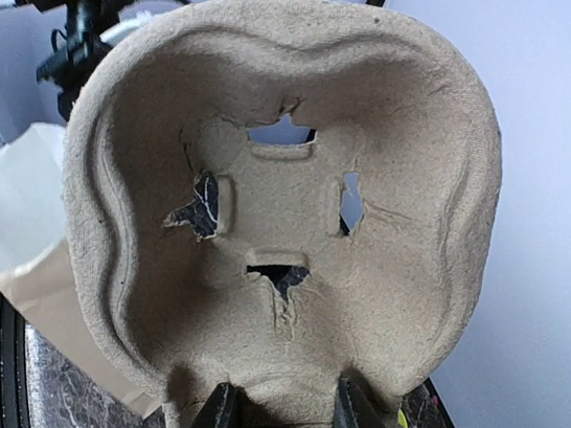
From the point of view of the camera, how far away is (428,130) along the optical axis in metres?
0.083

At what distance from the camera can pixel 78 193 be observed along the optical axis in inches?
2.68

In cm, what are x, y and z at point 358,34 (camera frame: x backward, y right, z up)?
(-6.5, 1.5, 3.6)

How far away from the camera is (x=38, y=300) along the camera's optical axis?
0.181 metres

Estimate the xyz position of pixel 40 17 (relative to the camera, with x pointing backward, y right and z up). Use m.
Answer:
(-0.497, -0.463, 0.373)

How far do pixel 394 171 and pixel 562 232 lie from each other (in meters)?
0.517

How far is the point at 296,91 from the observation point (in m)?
0.081

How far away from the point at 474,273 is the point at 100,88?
96mm

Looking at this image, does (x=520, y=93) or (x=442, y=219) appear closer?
(x=442, y=219)

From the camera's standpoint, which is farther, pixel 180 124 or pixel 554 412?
pixel 554 412

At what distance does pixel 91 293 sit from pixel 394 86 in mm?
87

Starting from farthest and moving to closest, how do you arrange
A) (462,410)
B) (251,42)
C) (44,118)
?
(44,118), (462,410), (251,42)

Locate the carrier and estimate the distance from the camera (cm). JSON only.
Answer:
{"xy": [286, 174], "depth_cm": 11.6}

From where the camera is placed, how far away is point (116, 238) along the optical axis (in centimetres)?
7.6

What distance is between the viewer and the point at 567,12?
0.371 metres

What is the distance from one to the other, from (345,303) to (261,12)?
88 mm

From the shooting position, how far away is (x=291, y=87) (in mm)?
78

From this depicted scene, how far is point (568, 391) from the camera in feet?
1.305
